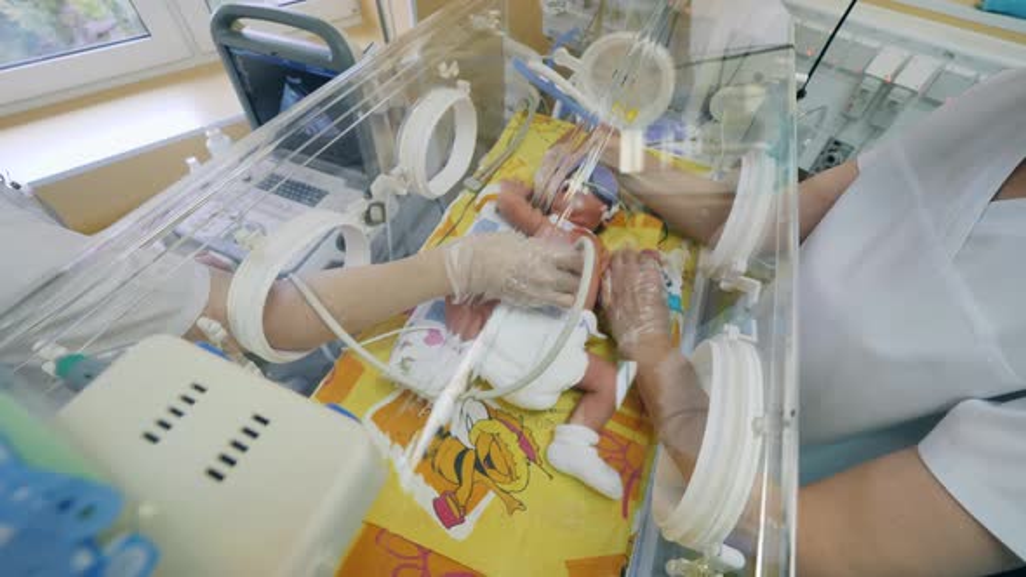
width across the white latex glove near (513, 270): 0.091m.
the white plastic port ring near (719, 449) overall length: 0.185m.
direct distance the white latex glove near (513, 270)–the white plastic port ring near (719, 449): 0.332m.
the white latex glove near (513, 270) camera depth: 0.672m.
the white plastic port ring near (719, 449) distance to camera: 0.438m.
